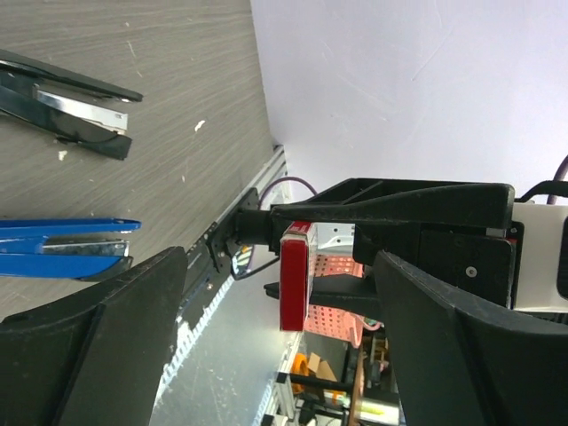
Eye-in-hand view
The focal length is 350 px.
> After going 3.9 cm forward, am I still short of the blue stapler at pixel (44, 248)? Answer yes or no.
yes
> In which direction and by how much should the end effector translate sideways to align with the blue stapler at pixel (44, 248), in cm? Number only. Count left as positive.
+19
